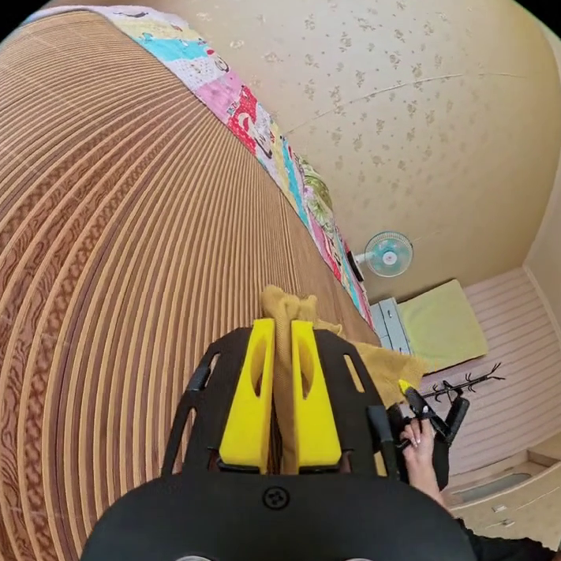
| the point at [463, 306] rearward offset from the point at [289, 273] (cm) | 173 |
| estimated 3D distance, the point at [289, 273] to the point at [417, 240] (cm) | 199 |
| the point at [215, 265] to the point at [155, 230] depth separation (cm) | 6 |
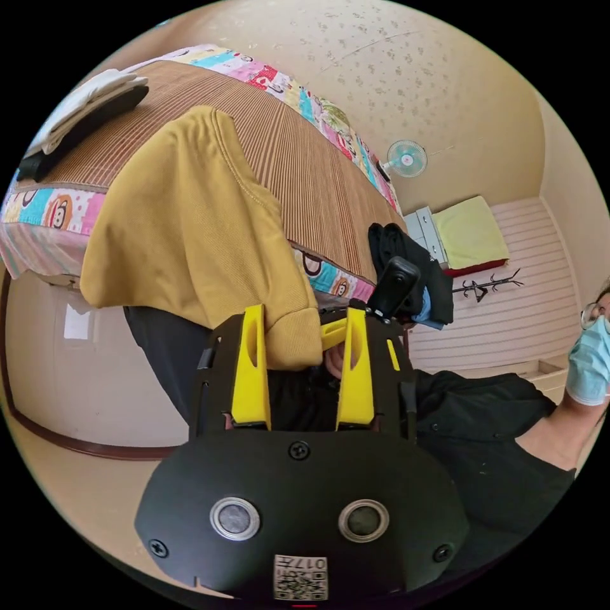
| the point at [431, 365] rearward offset from the point at [380, 256] (cm) | 158 |
| estimated 3D distance, the point at [431, 344] to the point at [405, 171] (cm) | 232 |
| the point at [431, 344] to the point at [431, 269] depth separation (cm) | 160 |
